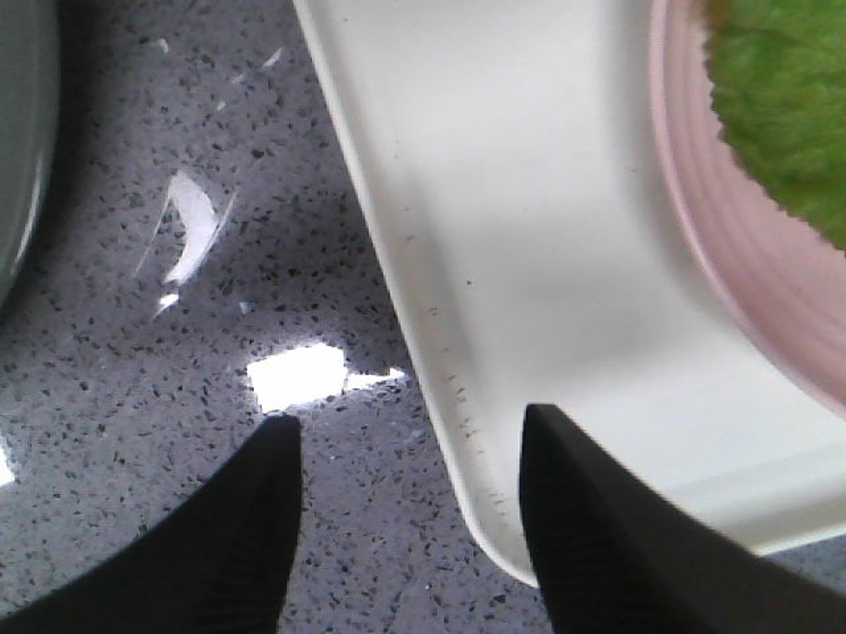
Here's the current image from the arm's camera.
the pink plate at (776, 276) forward distance from tips along the approach axis:
2.2 inches
gripper aim correction toward the pink plate at (776, 276):
Right 3.8 inches, up 0.5 inches
